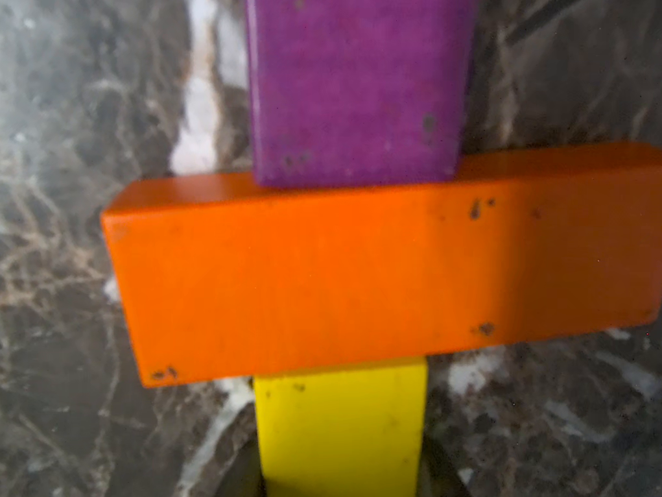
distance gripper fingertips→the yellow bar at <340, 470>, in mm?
15 millimetres
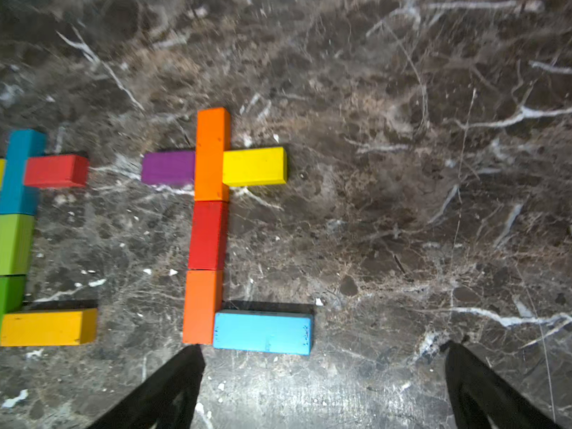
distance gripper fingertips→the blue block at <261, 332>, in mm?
130 millimetres
